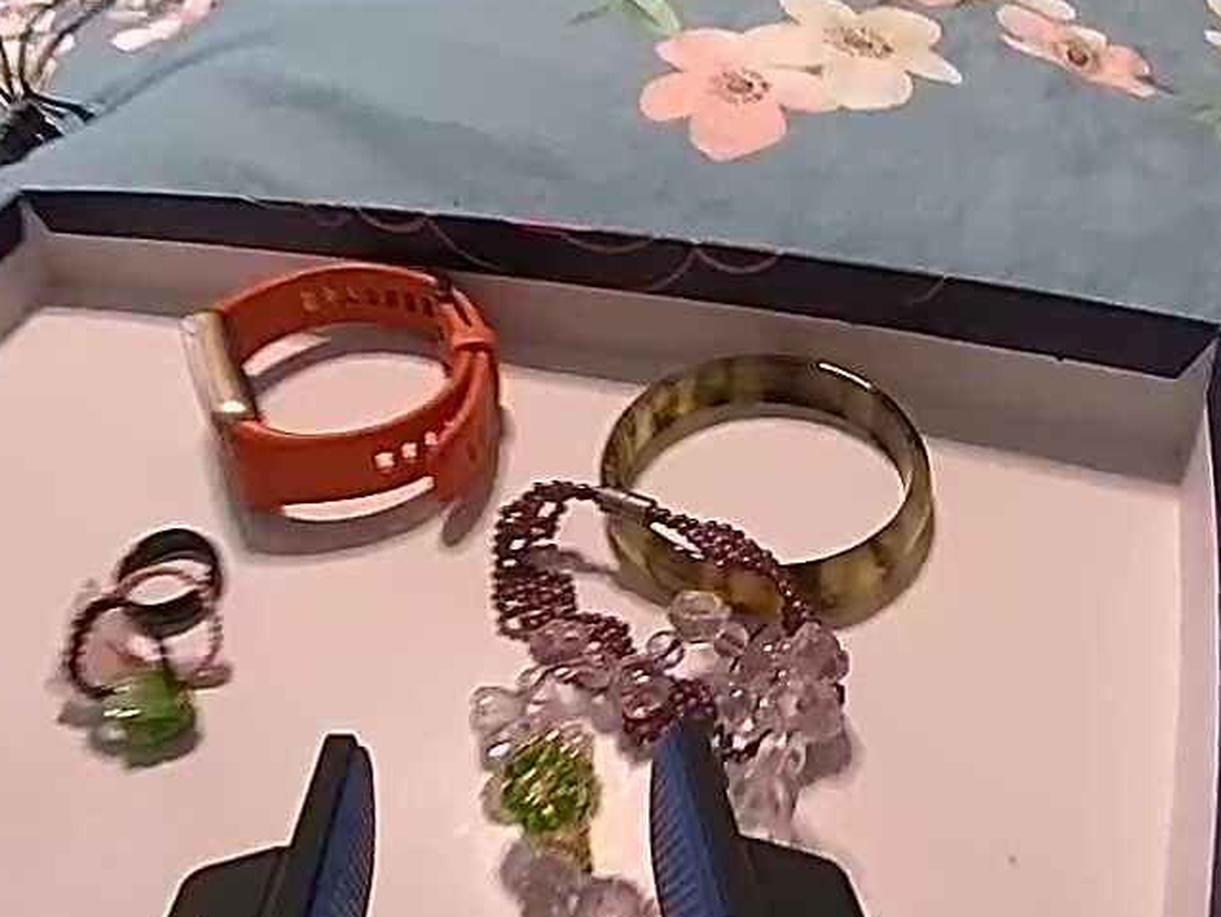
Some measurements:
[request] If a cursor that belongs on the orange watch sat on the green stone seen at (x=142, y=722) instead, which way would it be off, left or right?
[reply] left
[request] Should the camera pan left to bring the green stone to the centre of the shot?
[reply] yes
